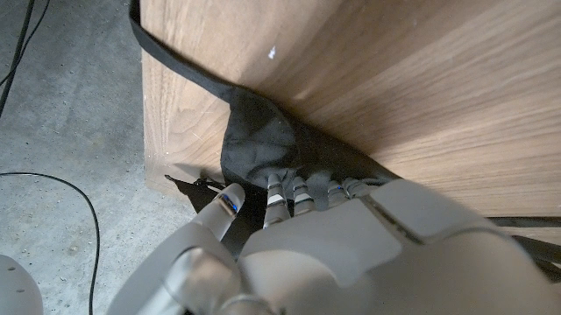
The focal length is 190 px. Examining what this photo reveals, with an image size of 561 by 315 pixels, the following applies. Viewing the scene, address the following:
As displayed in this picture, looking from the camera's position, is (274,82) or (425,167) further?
(425,167)

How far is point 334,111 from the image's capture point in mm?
126

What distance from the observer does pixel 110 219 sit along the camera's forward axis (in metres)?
0.750

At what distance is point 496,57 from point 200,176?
39.1cm

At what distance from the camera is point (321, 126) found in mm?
139

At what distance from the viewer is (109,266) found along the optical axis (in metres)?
0.726

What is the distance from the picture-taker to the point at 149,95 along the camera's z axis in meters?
0.176

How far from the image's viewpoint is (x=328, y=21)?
82mm

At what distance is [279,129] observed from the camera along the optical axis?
13.4cm

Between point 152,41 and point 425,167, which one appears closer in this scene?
point 152,41

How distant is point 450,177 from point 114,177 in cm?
100.3

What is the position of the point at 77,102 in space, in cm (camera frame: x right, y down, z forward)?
(-77.0, -21.4, 75.6)

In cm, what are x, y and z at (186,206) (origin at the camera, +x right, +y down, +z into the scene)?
(-41.5, 18.4, 89.9)

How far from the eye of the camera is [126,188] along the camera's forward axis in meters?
0.792

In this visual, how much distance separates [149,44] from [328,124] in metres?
0.123

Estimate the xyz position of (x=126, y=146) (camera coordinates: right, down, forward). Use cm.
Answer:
(-62.5, -6.2, 81.5)

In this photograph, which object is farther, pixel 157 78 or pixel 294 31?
pixel 157 78

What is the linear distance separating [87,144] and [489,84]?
1057 mm

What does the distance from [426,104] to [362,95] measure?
0.032 m

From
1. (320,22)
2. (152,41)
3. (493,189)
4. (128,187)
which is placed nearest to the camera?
(320,22)

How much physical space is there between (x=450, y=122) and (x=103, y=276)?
1.030 metres

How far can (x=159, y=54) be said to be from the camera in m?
0.124

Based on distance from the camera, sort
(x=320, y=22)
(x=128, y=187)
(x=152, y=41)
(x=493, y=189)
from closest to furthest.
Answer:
1. (x=320, y=22)
2. (x=152, y=41)
3. (x=493, y=189)
4. (x=128, y=187)
